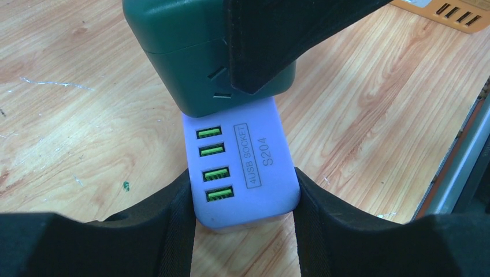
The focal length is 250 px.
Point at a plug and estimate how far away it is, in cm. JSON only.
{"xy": [242, 173], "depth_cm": 11.4}
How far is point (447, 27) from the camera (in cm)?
24.0
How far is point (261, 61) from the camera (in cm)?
8.4
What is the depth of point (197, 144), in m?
0.12
